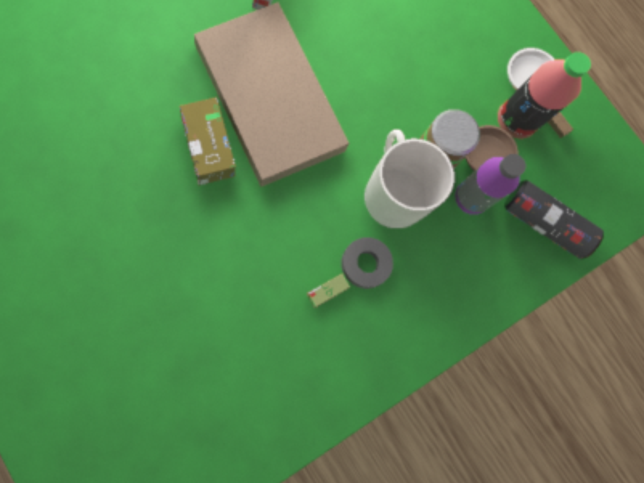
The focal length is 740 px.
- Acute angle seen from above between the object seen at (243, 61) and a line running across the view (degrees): 65
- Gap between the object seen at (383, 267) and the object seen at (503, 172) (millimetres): 132
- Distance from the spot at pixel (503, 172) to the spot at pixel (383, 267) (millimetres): 215
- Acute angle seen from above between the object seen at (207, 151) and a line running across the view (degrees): 74
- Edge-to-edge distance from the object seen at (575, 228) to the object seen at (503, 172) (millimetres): 17
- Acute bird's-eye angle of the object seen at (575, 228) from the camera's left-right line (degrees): 34
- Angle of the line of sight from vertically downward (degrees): 14
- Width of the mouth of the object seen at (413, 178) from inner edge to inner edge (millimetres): 93
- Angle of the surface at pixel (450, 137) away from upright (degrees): 89
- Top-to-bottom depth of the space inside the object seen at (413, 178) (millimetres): 120
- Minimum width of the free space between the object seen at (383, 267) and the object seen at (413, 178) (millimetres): 28
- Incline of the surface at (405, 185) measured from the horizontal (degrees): 1
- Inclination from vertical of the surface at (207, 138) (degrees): 90
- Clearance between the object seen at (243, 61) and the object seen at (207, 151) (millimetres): 11
